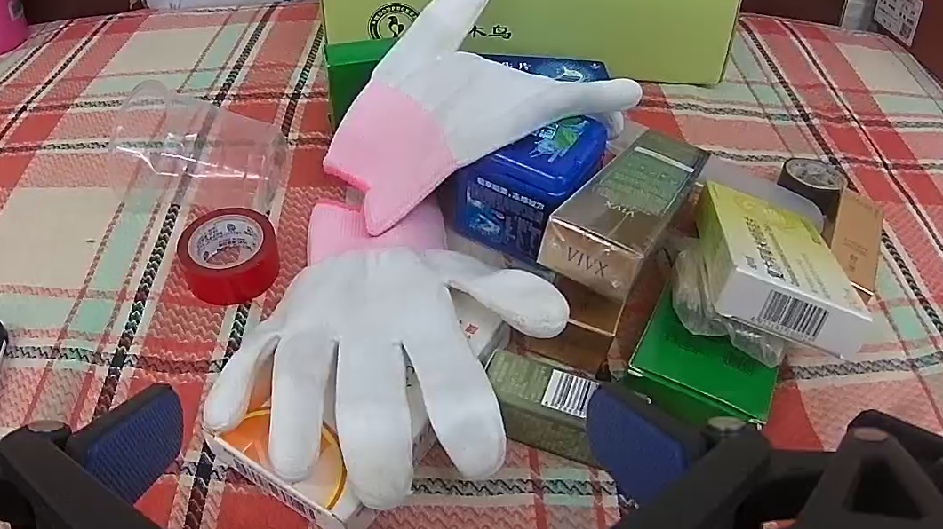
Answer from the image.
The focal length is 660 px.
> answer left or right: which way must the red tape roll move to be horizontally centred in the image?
Right
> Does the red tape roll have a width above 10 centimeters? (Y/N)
N
